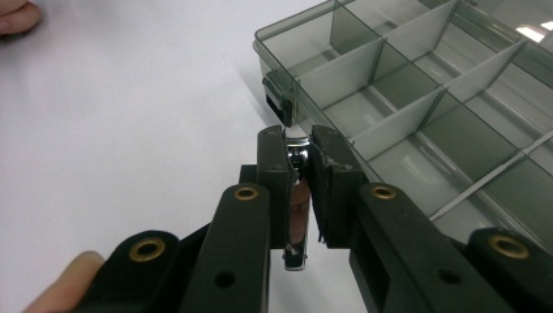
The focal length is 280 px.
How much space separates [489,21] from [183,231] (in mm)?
226

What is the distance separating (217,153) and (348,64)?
0.330 ft

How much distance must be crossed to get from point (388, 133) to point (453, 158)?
4.9cm

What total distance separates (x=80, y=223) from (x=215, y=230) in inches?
6.06

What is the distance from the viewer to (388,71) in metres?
0.181

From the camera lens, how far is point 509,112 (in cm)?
18.7

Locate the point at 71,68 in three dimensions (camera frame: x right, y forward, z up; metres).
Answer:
(-0.173, 0.237, 0.074)

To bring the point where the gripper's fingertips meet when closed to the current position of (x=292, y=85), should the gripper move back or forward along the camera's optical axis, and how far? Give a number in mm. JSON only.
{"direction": "forward", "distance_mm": 48}

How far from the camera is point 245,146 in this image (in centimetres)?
18.9

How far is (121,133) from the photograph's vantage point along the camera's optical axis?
20.1 centimetres

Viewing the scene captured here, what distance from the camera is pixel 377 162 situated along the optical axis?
0.578 feet

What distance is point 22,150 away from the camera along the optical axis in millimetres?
199

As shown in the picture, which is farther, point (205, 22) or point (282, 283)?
point (205, 22)

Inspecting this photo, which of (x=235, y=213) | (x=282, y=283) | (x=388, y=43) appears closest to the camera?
(x=235, y=213)

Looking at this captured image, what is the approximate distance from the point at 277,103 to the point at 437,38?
135 mm

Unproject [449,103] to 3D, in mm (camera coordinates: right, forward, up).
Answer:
(93, 152, 28)

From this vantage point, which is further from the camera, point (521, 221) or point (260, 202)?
point (521, 221)

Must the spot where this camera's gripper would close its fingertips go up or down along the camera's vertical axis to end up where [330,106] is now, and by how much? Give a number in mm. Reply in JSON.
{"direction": "up", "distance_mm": 42}

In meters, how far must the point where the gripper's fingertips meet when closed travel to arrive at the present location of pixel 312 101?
0.053

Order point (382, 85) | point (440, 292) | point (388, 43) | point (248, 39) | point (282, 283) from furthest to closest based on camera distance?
point (248, 39) > point (382, 85) > point (388, 43) > point (282, 283) > point (440, 292)

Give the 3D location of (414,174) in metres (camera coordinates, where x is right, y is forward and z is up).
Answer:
(0.083, 0.171, -0.011)

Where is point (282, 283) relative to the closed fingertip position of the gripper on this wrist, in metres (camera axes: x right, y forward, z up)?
(-0.006, 0.035, -0.060)

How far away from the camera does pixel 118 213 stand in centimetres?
17.2

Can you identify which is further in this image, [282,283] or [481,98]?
[481,98]

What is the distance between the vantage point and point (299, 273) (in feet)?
0.489

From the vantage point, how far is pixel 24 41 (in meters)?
0.259

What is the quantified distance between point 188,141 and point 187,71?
0.068m
